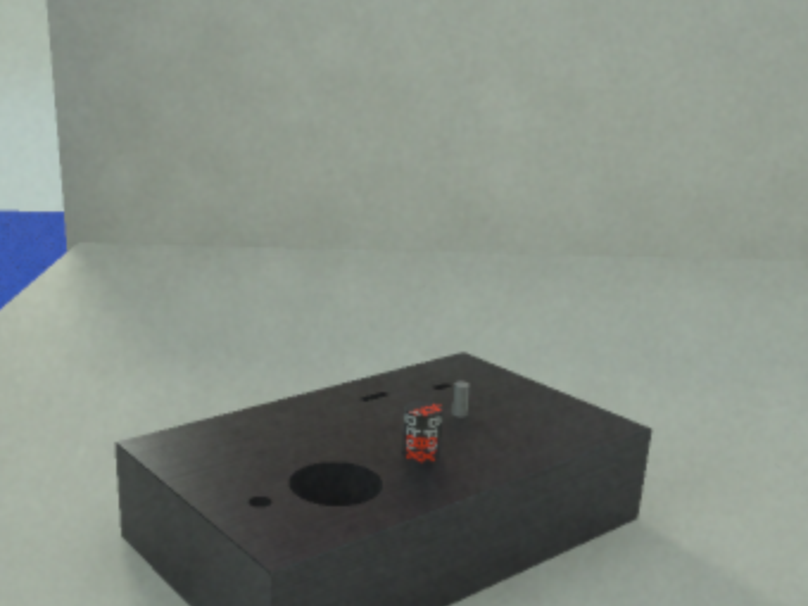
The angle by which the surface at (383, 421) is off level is 0°.
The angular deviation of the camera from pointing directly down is 73°.
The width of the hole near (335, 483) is 3.7 cm.
